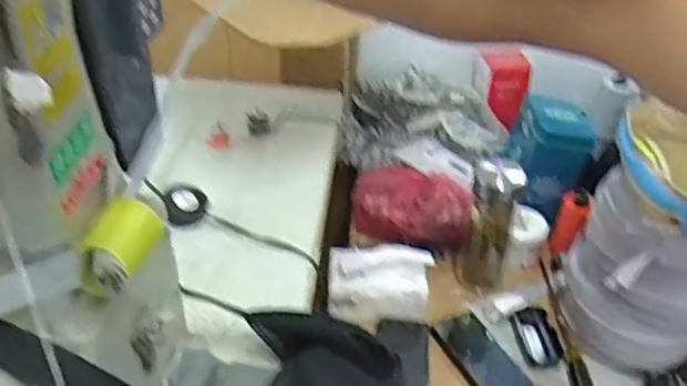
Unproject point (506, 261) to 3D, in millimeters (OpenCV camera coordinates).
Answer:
(263, 110, 1091)

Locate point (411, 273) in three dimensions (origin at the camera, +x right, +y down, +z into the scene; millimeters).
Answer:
(99, 117, 984)

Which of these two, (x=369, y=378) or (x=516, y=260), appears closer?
(x=369, y=378)

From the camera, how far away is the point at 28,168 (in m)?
0.362

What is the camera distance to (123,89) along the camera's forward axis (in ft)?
1.539

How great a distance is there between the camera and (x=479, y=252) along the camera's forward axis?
1.051 m

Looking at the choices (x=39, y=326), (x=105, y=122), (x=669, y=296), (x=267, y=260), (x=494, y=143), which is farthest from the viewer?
(x=494, y=143)

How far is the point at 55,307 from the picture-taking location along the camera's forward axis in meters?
0.410

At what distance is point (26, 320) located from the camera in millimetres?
408

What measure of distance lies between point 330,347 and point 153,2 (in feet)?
1.045

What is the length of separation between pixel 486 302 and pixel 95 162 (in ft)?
2.378

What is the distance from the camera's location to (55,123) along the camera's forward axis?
15.22 inches

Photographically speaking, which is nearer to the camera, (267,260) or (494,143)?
(267,260)

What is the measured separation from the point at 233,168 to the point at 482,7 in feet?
2.180

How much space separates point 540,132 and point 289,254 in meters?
0.534

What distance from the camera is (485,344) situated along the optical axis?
1.118 metres

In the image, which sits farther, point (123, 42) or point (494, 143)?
point (494, 143)

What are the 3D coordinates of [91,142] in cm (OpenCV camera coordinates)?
(-16.0, -3.2, 43.1)

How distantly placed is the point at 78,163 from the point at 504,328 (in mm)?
745

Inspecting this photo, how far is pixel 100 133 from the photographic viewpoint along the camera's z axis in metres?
0.446

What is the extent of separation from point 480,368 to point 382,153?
1.399 ft

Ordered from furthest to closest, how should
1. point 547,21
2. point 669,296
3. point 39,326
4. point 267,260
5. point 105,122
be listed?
point 669,296
point 267,260
point 105,122
point 39,326
point 547,21

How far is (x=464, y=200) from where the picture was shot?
1.136m
